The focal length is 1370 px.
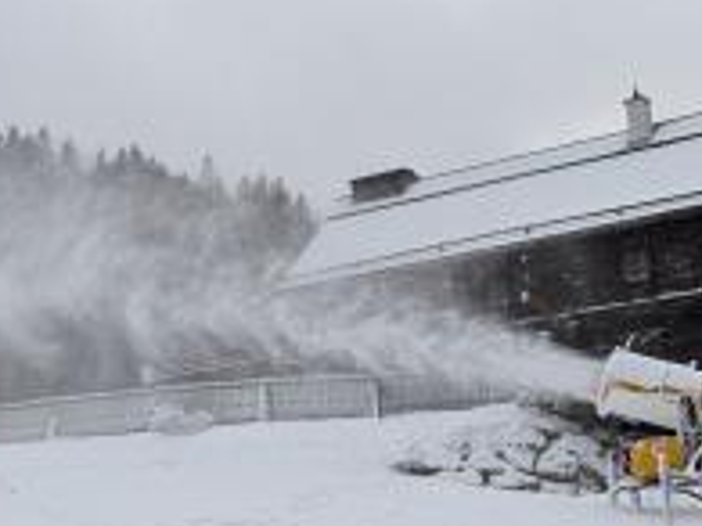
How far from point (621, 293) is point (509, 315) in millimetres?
3035

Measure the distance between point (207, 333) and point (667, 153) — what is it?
556 inches

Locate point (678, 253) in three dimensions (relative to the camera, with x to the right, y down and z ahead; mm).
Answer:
(7917, -232, 34450)

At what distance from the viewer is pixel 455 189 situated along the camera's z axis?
4070 centimetres

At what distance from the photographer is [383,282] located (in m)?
38.1

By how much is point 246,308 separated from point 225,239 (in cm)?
1636

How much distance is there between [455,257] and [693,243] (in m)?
6.06

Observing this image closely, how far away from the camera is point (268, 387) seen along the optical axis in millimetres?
29883

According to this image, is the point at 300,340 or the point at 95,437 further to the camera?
the point at 300,340

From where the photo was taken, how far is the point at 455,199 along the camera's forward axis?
39.9 m

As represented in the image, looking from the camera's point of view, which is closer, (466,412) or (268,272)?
(466,412)

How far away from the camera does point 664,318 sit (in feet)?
111

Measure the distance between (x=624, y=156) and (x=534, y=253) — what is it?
4054 mm

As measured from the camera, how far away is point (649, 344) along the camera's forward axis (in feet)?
111

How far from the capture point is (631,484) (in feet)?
72.3

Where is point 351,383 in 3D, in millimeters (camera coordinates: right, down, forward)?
(-20, 2609, 29877)

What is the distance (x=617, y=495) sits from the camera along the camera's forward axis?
75.1 ft

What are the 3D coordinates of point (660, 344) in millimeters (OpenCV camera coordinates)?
(7352, 1928, 33880)

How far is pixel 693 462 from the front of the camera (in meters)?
22.4

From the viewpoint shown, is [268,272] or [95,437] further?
[268,272]

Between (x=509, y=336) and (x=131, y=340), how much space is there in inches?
538
